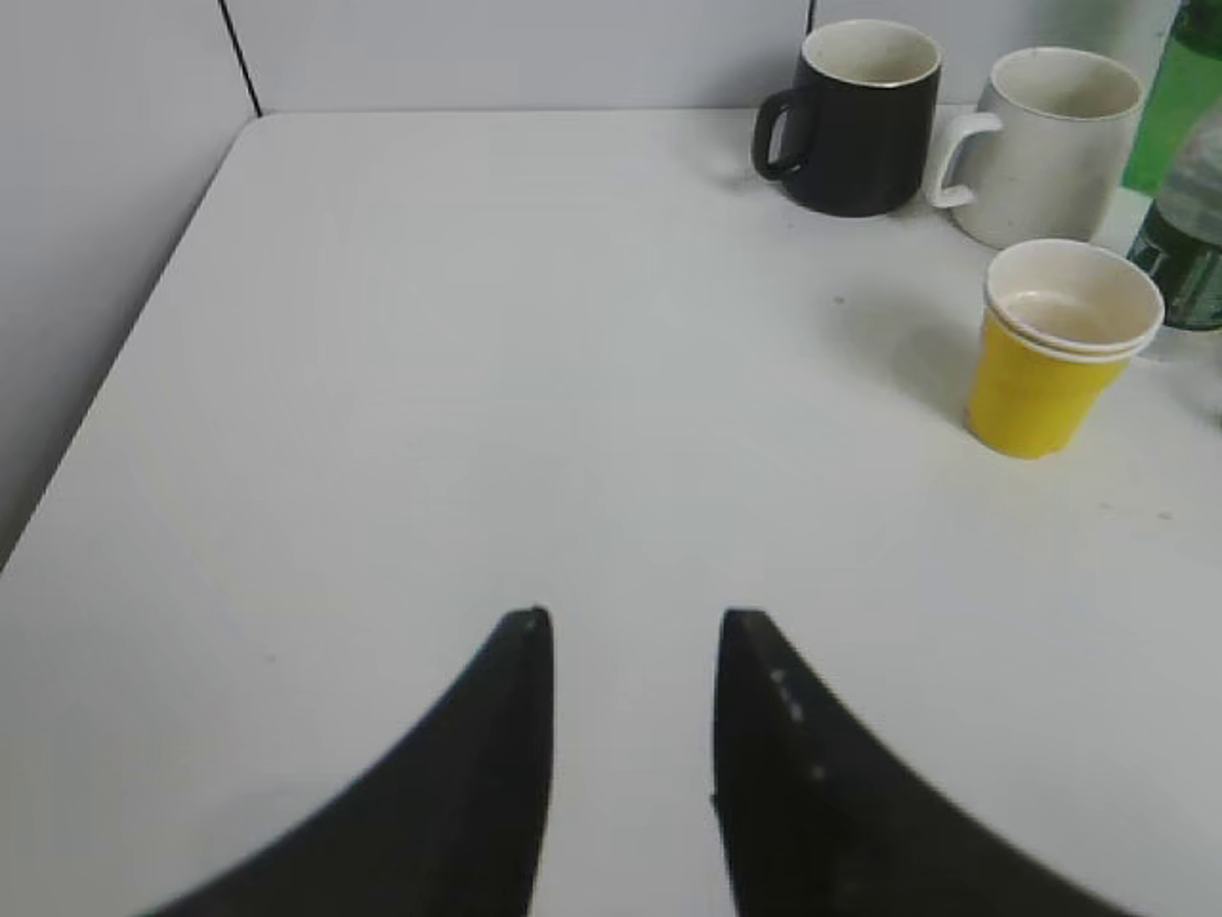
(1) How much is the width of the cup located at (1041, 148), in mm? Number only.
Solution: 98
